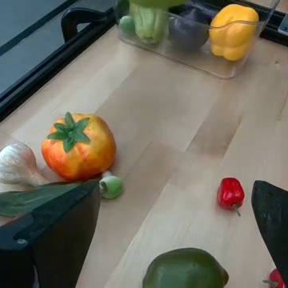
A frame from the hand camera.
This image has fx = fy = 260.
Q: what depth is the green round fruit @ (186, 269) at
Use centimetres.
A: 22.4 cm
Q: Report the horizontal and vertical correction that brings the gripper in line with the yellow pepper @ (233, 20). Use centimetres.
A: Right by 10.9 cm, then up by 10.4 cm
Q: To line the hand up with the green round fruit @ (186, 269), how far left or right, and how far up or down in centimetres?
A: Right by 1.7 cm, then down by 12.1 cm
